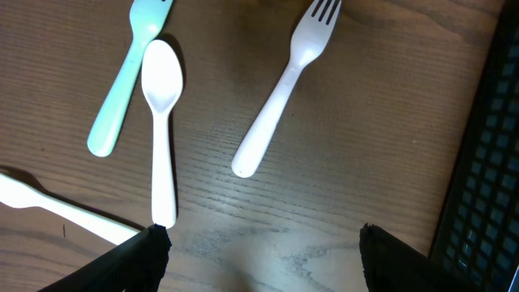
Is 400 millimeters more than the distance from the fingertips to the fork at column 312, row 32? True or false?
True
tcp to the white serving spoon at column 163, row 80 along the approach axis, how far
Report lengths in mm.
~136 millimeters
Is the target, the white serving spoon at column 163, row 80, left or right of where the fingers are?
Left
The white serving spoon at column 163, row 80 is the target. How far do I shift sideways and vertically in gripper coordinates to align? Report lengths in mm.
Left 76 millimeters; up 28 millimeters
